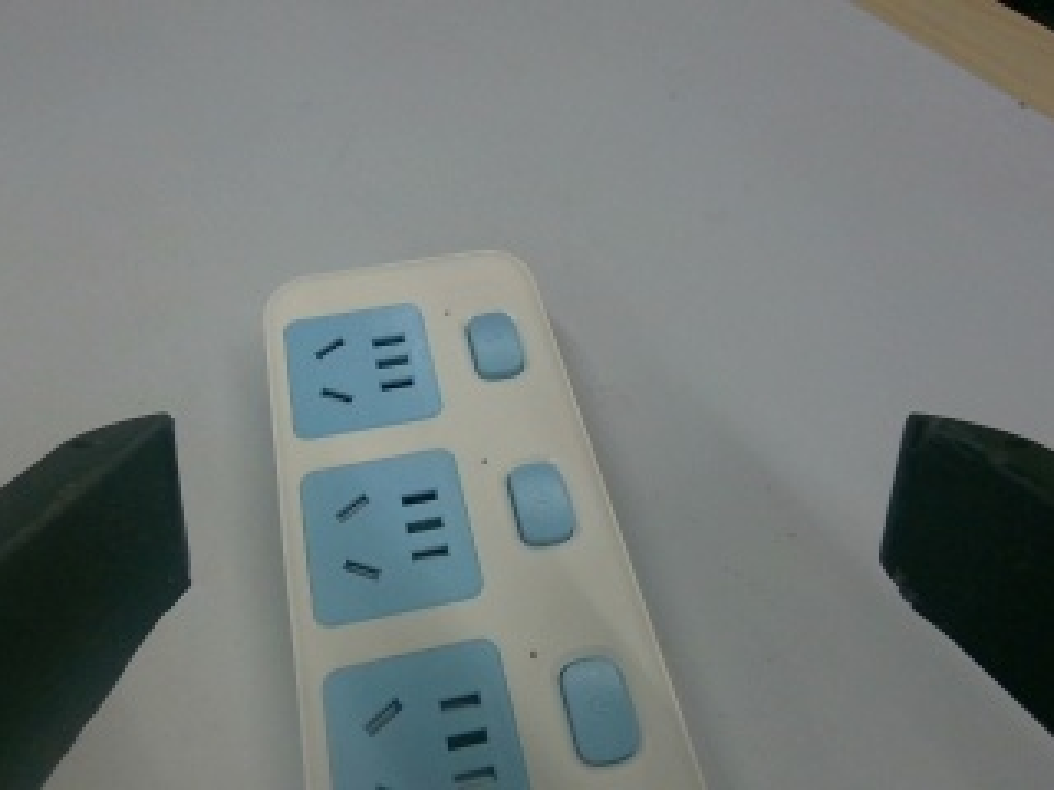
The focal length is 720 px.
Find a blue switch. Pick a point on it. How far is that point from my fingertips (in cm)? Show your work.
Where the fingertips would meet: pixel (523, 436), depth ≈ 11.2 cm
Blue switch: pixel (538, 501), depth ≈ 15.1 cm
Forward = object depth − fingertip depth = 15.1 − 11.2 = 3.9 cm
Right of the fingertips ≈ 0.6 cm
Down from the fingertips ≈ 1.6 cm
Distance = √(forward² + right² + down²) = √(3.9² + 0.6² + 1.6²) = 4.3 cm
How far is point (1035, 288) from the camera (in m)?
0.222
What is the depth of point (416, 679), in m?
0.133
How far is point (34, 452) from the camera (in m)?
0.188
